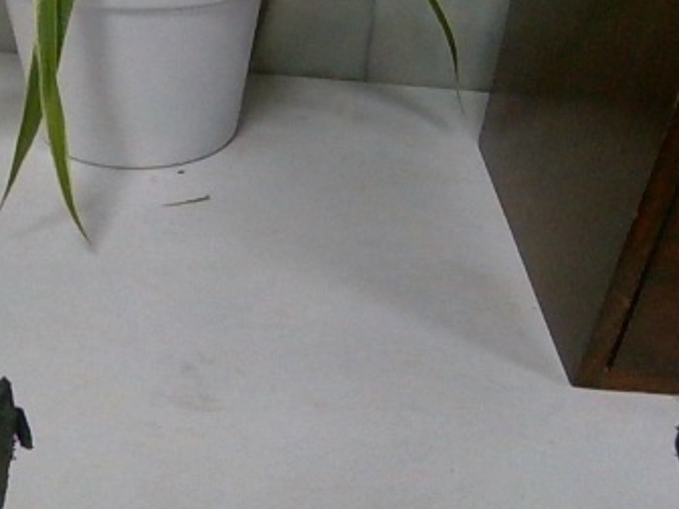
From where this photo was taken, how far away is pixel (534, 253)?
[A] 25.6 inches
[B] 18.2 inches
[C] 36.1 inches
B
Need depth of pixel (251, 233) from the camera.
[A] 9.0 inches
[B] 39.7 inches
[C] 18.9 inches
C
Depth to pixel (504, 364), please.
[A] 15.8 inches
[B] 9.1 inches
A
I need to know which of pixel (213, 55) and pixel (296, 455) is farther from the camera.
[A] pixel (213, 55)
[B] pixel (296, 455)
A
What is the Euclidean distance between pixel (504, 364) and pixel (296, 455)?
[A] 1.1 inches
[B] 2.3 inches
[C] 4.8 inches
C
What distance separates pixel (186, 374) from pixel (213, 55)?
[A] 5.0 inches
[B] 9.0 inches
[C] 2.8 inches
B
